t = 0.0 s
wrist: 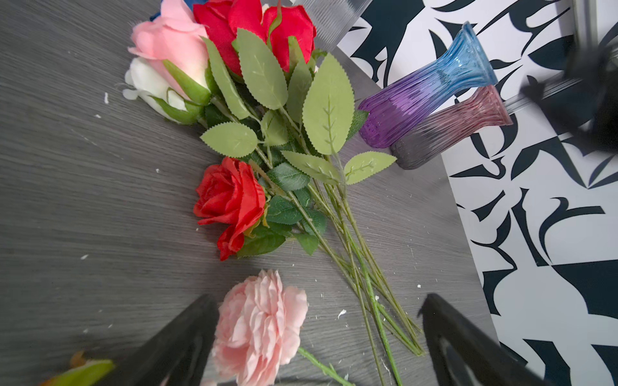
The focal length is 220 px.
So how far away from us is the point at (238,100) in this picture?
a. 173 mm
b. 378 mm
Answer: a
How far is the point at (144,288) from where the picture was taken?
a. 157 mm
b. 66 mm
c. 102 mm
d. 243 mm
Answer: a
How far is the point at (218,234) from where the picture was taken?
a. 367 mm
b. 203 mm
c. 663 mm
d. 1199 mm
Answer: b
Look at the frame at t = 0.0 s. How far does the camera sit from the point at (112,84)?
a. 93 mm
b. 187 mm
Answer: b
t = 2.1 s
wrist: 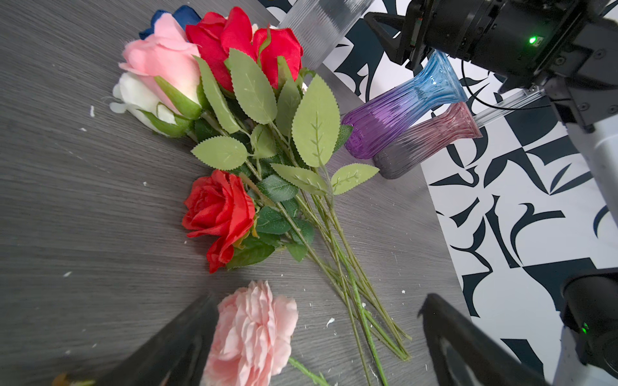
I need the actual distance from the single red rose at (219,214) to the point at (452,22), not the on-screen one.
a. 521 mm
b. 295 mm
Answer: b
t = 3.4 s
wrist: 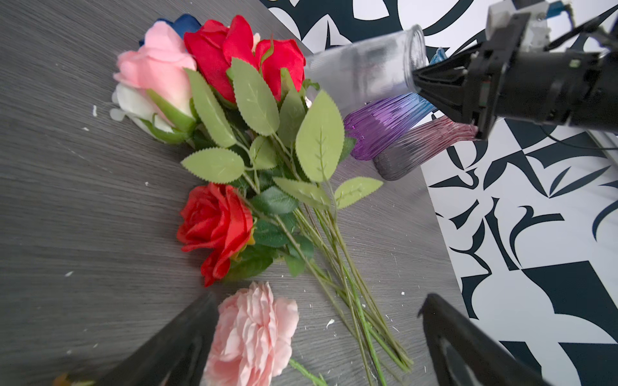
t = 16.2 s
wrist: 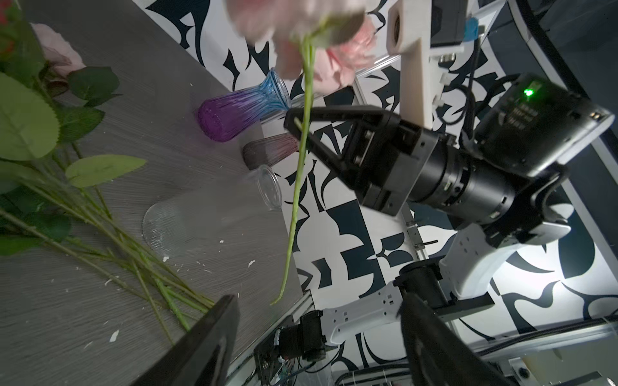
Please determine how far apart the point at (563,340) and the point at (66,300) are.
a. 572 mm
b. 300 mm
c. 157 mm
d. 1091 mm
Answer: d
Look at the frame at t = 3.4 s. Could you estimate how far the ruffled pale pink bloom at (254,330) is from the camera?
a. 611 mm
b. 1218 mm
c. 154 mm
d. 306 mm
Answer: c
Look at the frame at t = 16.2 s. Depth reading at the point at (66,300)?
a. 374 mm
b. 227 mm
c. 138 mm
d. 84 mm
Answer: b
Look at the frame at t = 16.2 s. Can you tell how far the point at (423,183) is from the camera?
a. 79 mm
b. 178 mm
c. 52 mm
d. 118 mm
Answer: b
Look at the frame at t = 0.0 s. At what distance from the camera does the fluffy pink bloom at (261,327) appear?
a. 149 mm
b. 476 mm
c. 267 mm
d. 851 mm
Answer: a
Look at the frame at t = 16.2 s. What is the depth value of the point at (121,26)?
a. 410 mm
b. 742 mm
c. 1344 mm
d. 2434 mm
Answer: a
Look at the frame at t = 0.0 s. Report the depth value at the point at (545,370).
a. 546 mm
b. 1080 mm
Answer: a
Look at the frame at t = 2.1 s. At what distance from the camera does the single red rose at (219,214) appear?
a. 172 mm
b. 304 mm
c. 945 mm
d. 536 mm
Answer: a
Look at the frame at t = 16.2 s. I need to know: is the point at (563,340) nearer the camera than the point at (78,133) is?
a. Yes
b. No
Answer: b
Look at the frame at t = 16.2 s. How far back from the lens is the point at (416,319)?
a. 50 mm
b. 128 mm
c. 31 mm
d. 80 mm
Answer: d
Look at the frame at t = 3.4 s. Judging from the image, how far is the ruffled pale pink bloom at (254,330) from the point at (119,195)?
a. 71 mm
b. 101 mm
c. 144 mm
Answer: c
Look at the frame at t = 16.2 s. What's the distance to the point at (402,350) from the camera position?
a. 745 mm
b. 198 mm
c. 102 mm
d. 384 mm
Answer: a
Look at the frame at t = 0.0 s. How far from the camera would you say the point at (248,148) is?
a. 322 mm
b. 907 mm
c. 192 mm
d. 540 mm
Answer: c
